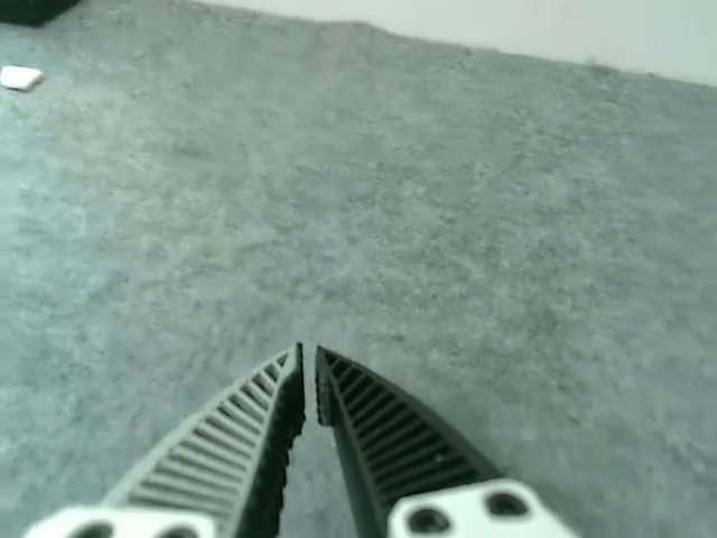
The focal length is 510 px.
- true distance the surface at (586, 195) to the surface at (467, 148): 68 mm
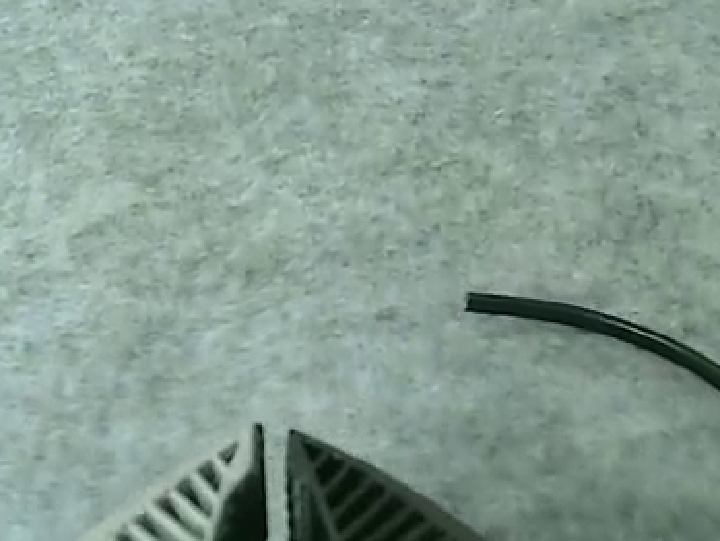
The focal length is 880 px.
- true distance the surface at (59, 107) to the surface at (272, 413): 119 mm
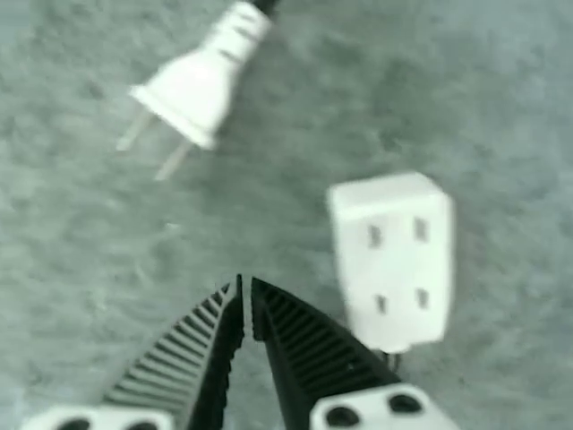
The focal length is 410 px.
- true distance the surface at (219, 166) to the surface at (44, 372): 88 mm
